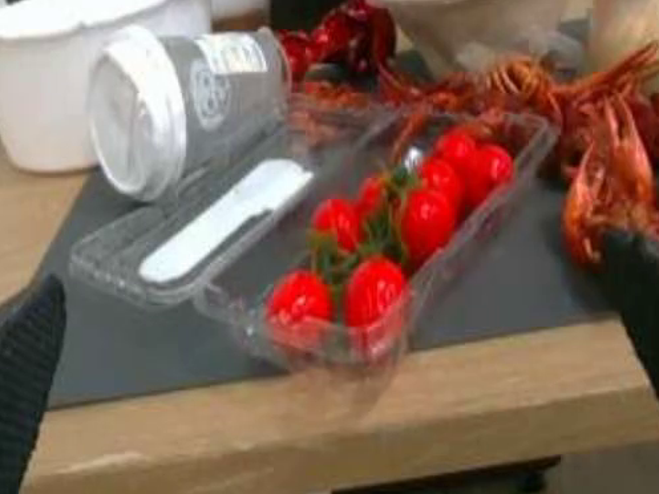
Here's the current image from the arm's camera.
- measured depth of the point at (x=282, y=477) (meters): 0.244
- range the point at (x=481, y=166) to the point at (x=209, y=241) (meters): 0.147
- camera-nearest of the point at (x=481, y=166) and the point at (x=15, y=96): point at (x=481, y=166)
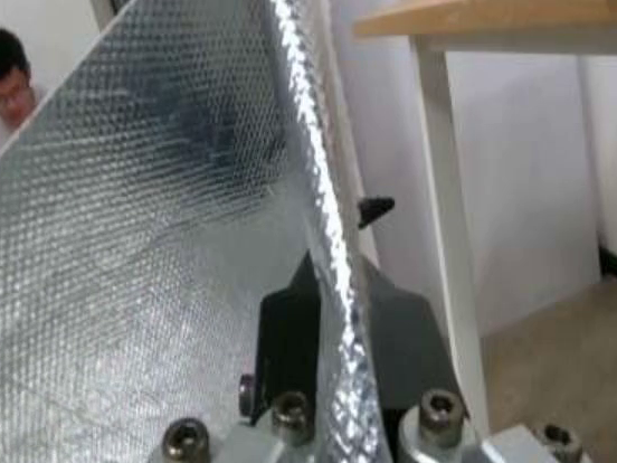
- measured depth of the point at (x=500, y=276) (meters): 1.467
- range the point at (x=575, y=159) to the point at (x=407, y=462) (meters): 1.514
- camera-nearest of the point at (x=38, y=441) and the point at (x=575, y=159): point at (x=38, y=441)
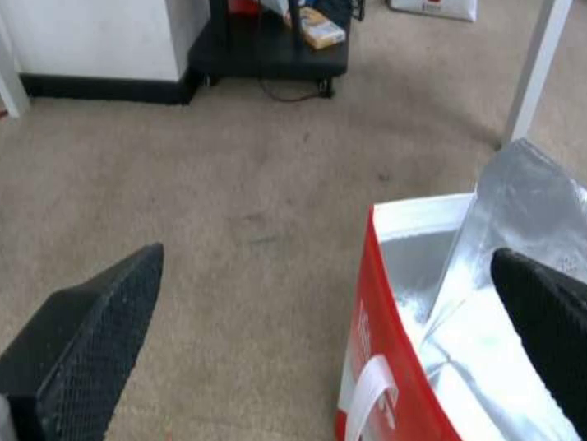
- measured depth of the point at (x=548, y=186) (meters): 0.366
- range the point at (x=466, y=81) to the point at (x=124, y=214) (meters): 0.923
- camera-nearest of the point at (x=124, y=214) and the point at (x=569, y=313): point at (x=569, y=313)
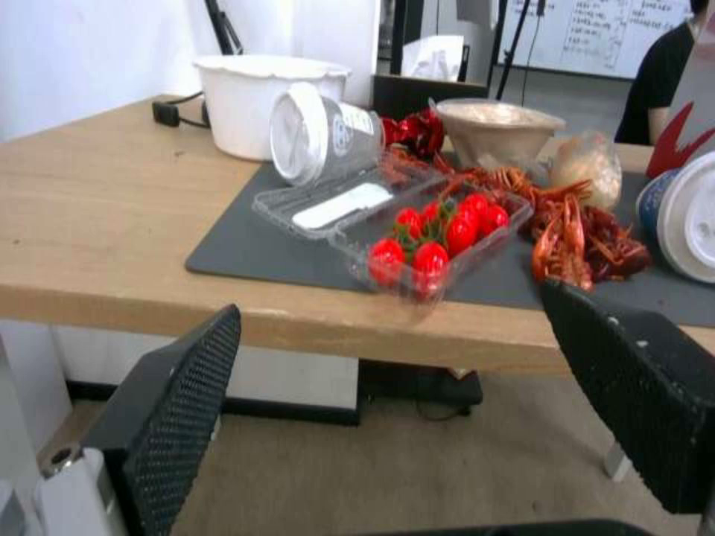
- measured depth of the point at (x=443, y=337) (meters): 0.238
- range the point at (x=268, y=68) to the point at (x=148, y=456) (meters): 0.602
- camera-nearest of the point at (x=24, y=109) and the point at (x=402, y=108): point at (x=402, y=108)
